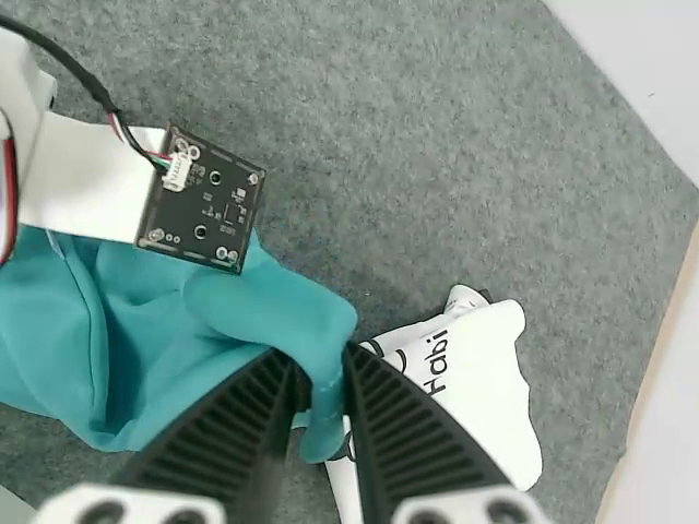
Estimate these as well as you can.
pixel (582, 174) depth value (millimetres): 447
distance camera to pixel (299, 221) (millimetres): 321
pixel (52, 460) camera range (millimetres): 255
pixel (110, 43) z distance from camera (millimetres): 269
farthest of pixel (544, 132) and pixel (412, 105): pixel (544, 132)
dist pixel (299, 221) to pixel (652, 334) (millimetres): 388
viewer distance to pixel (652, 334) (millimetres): 495
